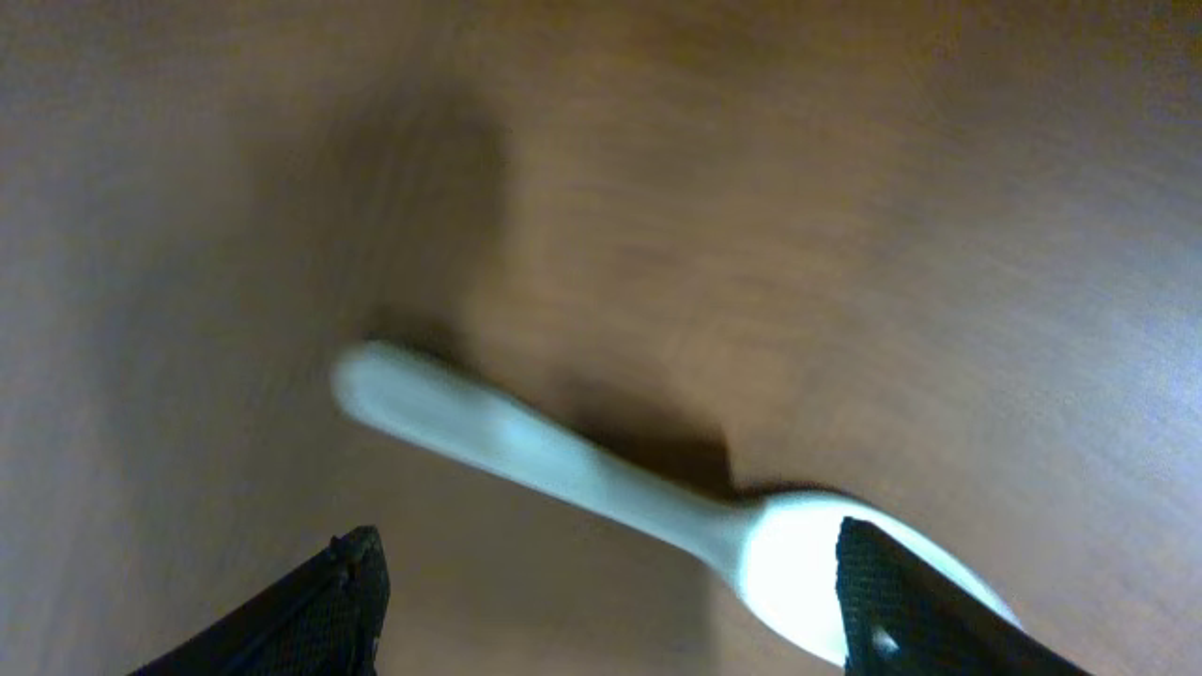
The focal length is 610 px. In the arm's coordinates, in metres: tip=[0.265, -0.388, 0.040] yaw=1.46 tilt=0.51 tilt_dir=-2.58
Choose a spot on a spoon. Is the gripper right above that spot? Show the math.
Spoon: pixel (765, 541)
Spot straight below the gripper: (659, 488)
Offset right in the picture ≈ 0.023 m
Offset up in the picture ≈ -0.009 m
Picture right, in the arm's axes = (cos(yaw), sin(yaw)) = (cos(1.46), sin(1.46)) = (0.111, 0.994)
Picture up, in the arm's axes = (-sin(yaw), cos(yaw)) = (-0.994, 0.111)
Move = offset right * picture right + offset up * picture up = 0.023 * (0.111, 0.994) + (-0.009) * (-0.994, 0.111) = (0.011, 0.022) m
Target = tip + move = (0.265, -0.388) + (0.011, 0.022) = (0.276, -0.366) m
Length of the move = sqrt(0.011^2 + 0.022^2) = 0.025 m
Lined up (within 0.02 m)? 0.025 >= 0.02, so no
